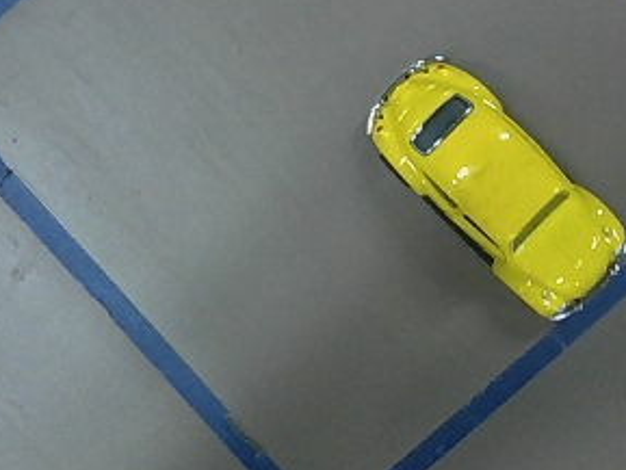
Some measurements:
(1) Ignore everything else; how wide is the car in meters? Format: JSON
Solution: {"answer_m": 0.04}
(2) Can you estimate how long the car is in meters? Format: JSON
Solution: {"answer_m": 0.11}
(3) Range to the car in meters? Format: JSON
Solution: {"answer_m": 0.37}
